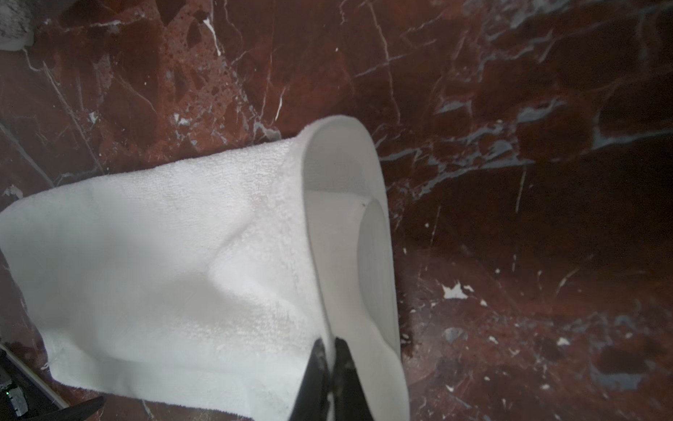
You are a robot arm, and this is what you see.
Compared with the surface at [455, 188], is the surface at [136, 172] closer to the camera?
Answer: no
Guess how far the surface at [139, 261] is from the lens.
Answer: 20.9 centimetres
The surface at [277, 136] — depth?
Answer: 16.3 centimetres
